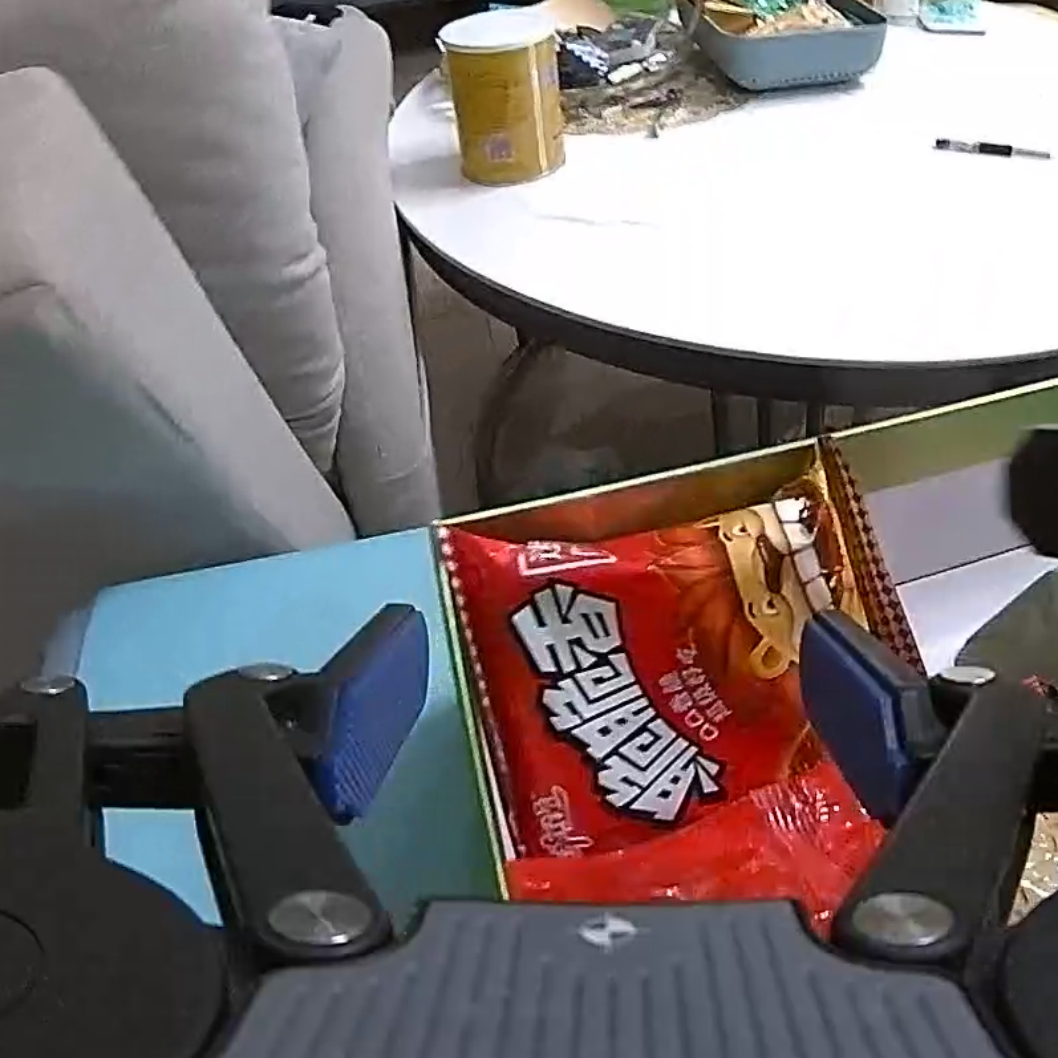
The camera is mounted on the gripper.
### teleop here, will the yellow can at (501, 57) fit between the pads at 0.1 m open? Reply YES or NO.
YES.

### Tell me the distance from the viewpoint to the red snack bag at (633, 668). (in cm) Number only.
21.6

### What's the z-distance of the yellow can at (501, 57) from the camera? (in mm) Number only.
675

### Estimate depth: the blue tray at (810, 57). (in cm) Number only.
81.8

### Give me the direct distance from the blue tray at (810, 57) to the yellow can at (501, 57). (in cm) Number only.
29.5

